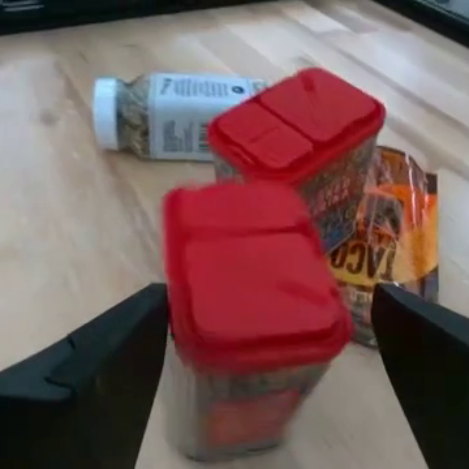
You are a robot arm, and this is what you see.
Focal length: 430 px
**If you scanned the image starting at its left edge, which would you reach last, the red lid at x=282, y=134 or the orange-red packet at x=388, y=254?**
the orange-red packet

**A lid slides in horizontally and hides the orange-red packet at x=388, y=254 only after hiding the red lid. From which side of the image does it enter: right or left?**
left

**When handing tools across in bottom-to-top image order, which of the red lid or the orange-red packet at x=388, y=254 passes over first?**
the orange-red packet

